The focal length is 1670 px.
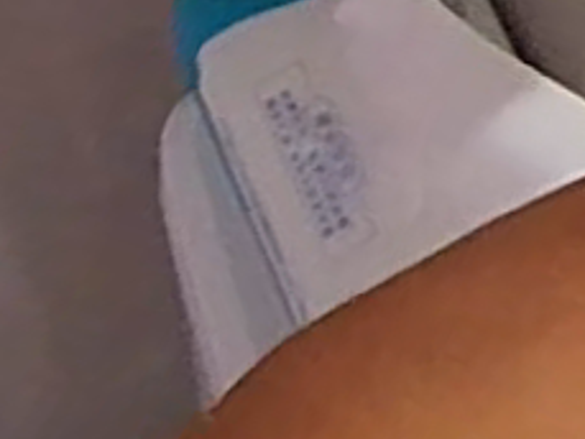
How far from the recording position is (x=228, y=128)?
515mm

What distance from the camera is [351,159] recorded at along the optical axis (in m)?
0.477

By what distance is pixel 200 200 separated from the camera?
21.92 inches

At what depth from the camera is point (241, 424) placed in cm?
32.2

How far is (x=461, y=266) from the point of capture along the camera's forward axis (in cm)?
30.3

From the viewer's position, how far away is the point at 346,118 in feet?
1.573

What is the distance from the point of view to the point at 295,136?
48.6cm

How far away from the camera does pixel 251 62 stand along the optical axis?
502 mm

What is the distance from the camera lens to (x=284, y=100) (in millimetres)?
489
